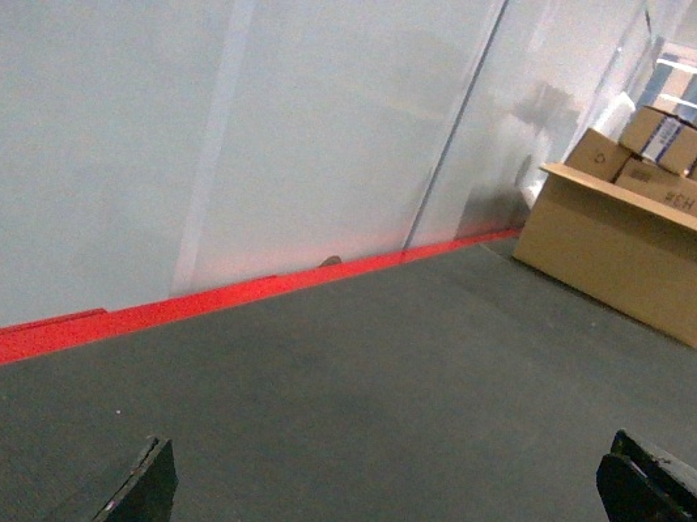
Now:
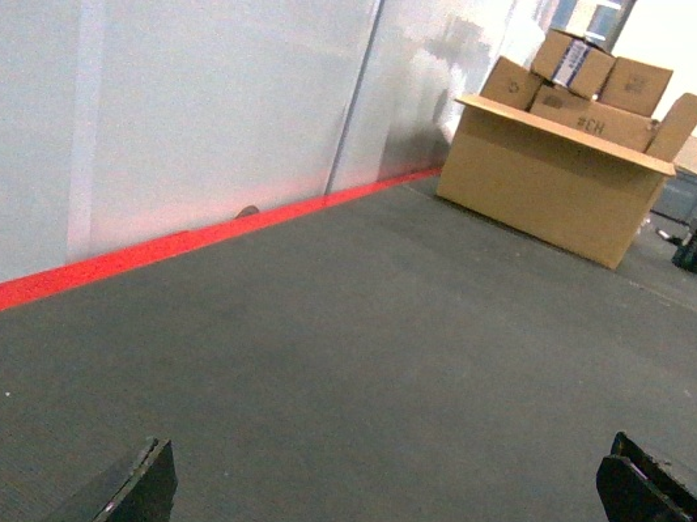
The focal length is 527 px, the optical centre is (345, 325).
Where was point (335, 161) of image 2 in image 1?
[417, 218]
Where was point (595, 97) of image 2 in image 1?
[686, 173]
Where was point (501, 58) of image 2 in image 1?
[589, 129]
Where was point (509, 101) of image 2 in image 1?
[594, 171]
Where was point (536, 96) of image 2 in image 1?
[623, 168]
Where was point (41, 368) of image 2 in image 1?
[145, 391]
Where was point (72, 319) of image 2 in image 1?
[173, 349]
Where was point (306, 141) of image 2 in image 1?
[393, 199]
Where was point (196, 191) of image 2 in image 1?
[289, 240]
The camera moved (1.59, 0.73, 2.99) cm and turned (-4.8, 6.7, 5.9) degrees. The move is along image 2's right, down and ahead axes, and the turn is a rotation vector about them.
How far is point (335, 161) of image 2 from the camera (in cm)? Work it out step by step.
Match in image 1: (417, 218)
Lens distortion: small
Without the rotation = (417, 218) rotated by (4.8, -6.7, -5.9) degrees = (342, 168)
Parallax in x = 342 - 335 = 7 px, too small to triangulate
Depth ≈ 108.8 cm
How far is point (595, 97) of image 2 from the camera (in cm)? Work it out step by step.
Match in image 1: (686, 173)
Lens distortion: small
Without the rotation = (686, 173) rotated by (4.8, -6.7, -5.9) degrees = (594, 105)
Parallax in y = 105 - 97 = 8 px, too small to triangulate
Depth ≈ 119.8 cm
